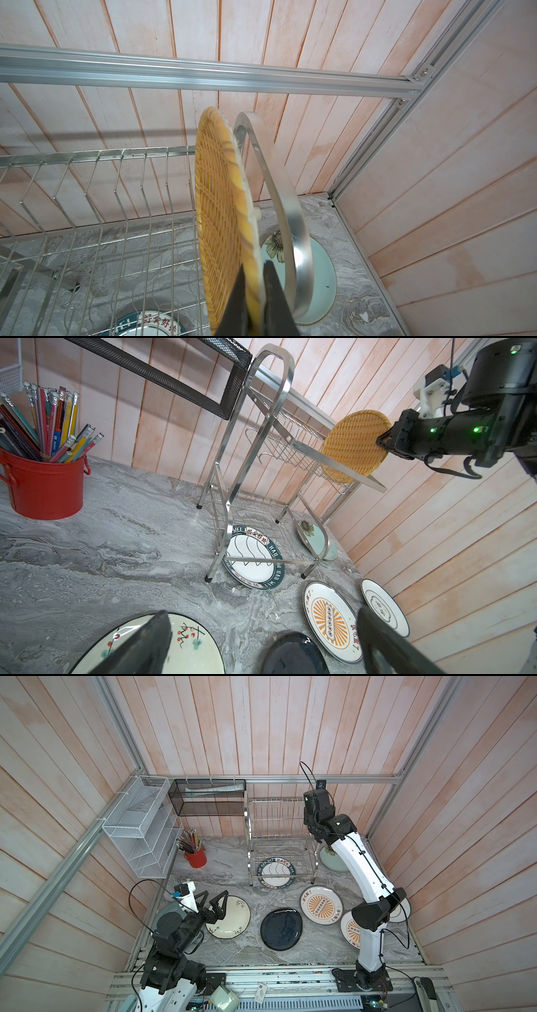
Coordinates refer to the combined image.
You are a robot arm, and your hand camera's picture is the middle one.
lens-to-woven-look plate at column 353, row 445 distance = 0.470 m
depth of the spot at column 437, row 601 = 0.659 m
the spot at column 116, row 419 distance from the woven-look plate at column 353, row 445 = 0.615 m
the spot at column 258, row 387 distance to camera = 0.565 m
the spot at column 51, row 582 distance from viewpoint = 0.284 m
